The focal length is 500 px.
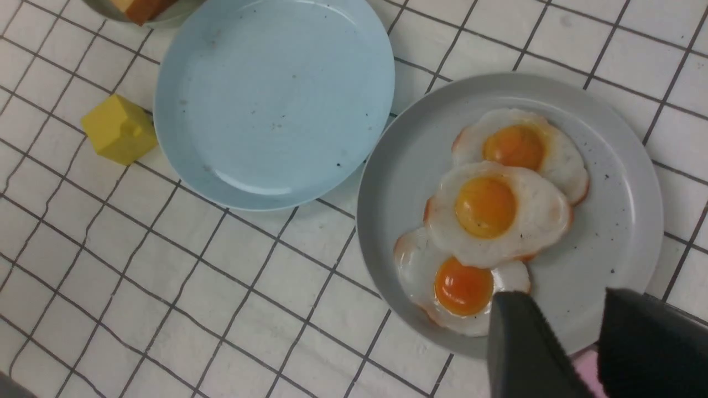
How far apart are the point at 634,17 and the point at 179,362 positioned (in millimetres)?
397

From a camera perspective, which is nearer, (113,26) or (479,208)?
(479,208)

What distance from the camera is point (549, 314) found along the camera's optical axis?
31.0 centimetres

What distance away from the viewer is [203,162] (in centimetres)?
39.0

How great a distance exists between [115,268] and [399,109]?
0.248m

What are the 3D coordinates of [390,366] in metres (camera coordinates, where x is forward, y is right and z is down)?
(0.328, 0.017, 0.103)

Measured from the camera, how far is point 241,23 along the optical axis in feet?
1.331

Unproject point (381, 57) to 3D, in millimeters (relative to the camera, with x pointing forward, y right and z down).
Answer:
(366, 12, -110)

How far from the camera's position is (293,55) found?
0.392 metres

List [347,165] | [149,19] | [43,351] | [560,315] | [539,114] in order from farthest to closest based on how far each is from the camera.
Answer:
[149,19]
[43,351]
[347,165]
[539,114]
[560,315]

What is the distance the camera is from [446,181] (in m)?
0.329

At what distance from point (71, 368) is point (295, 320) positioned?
7.10 inches

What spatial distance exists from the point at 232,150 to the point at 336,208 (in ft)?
0.320

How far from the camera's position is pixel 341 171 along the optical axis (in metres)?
0.362

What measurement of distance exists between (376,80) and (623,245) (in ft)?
0.653

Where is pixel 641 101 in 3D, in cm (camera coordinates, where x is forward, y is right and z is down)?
(32.8, 18.0, -7.0)

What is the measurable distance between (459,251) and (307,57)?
19.1 centimetres

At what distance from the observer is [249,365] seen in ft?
1.148

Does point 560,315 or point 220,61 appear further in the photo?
point 220,61

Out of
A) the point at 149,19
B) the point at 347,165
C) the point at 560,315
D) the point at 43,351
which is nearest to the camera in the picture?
the point at 560,315

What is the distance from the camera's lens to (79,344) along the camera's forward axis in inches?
15.07

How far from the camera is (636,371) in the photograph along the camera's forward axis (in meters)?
0.098

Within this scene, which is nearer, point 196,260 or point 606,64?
point 606,64
